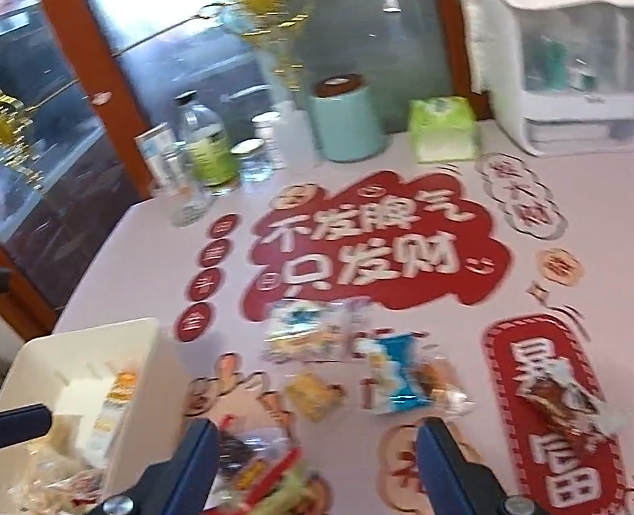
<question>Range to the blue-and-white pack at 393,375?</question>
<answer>13 in</answer>
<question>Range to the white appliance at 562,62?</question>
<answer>18 in</answer>
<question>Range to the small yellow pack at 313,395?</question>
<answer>13 in</answer>
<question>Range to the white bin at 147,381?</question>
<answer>12 in</answer>
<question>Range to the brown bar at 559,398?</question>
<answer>10 in</answer>
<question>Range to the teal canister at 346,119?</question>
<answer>24 in</answer>
